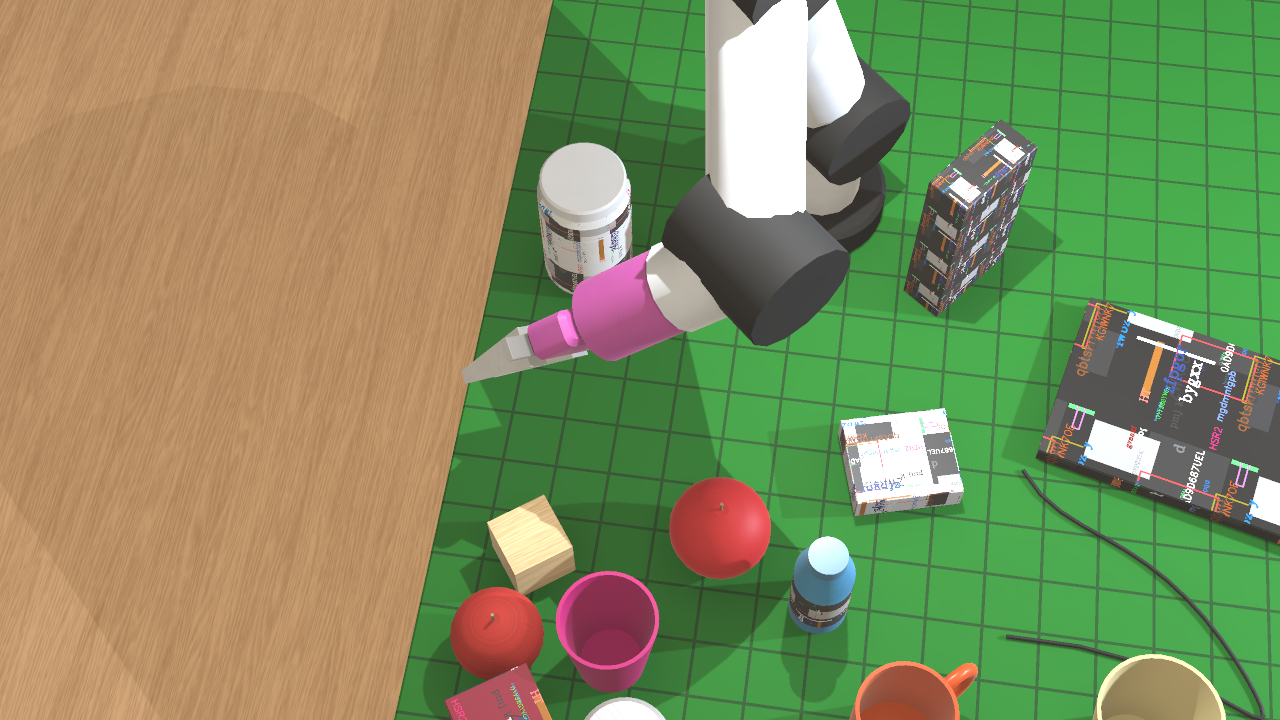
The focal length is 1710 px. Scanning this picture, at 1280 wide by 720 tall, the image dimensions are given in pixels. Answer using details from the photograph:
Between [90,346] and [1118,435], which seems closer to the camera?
[1118,435]

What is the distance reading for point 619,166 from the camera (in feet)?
4.563

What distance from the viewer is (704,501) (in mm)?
1315

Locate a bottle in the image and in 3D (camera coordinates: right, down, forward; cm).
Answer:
[821,586], at (13.4, 16.7, 126.6)

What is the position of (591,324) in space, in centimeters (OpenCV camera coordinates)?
(-3.5, -2.5, 123.0)

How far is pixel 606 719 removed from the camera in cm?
118.4

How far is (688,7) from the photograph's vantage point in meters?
1.637

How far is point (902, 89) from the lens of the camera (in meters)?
1.587

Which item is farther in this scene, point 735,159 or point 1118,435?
point 1118,435

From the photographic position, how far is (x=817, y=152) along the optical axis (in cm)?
136.8

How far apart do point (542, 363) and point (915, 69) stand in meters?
0.539

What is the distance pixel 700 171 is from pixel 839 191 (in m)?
0.150

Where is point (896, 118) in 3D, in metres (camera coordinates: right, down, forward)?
(0.207, -0.195, 1.380)

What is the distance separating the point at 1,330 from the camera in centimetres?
245.4

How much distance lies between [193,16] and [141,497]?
0.833m

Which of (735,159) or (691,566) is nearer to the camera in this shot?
(735,159)

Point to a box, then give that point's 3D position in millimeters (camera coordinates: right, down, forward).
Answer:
(900,462), at (210, 83, 1379)

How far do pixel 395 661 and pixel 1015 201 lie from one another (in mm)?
1142

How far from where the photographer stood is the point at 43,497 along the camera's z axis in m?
2.329
